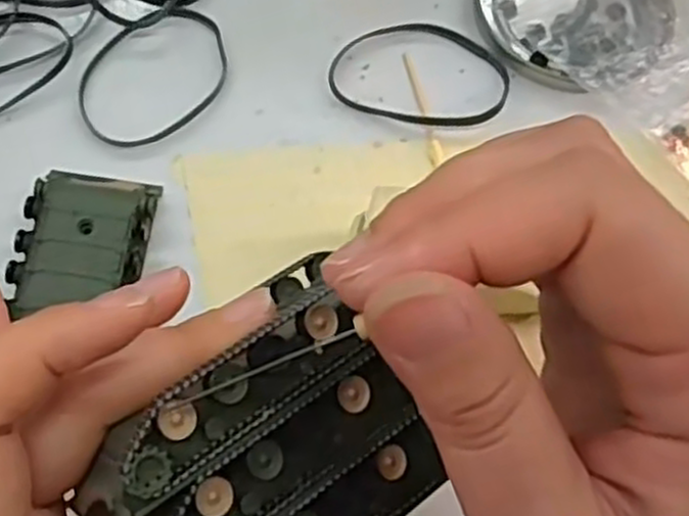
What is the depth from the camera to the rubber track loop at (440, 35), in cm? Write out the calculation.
Opposite edges: (330, 63), (509, 93)
Physical span across the view ≈ 7.2 cm
Span in the image = √((509 − 330)² + (93 − 63)²) = 181 px
Focal length ≈ 810 px
Distance from the camera = focal length × physical span ÷ span in the image = 810 × 7.2 ÷ 181 = 32.2 cm
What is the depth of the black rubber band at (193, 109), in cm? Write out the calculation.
Opposite edges: (79, 114), (223, 42)
Physical span across the view ≈ 6.3 cm
Span in the image = √((223 − 79)² + (114 − 42)²) = 161 px
Distance from the camera = focal length × physical span ÷ span in the image = 810 × 6.3 ÷ 161 = 31.7 cm
